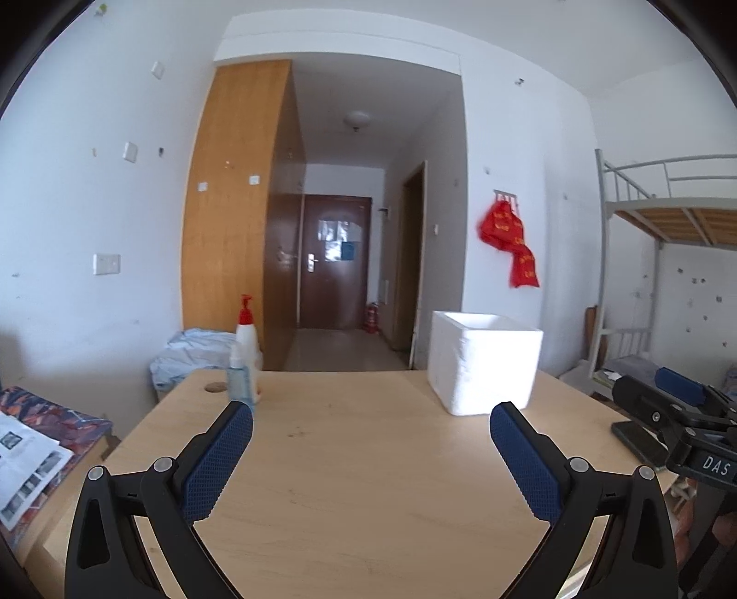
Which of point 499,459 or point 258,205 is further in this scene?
point 258,205

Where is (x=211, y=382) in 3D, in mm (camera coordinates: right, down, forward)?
(-347, 134, 539)

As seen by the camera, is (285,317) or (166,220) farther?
(285,317)

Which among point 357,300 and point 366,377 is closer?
point 366,377

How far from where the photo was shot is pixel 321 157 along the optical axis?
3534mm

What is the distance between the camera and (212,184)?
144.3cm

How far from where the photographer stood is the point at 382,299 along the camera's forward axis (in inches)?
156.36

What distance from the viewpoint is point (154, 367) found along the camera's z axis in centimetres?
112.5

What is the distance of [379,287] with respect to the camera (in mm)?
4159

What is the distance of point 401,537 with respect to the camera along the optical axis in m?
0.22

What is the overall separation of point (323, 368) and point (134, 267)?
1966 mm

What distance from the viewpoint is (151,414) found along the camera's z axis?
14.57 inches

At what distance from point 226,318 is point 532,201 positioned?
2268 mm

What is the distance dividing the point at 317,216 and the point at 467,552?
4.24 meters

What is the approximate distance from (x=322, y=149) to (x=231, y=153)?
7.064 feet

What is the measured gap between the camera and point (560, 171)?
170.4cm

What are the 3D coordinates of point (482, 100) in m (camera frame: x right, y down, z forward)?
(0.824, -1.623, 1.496)
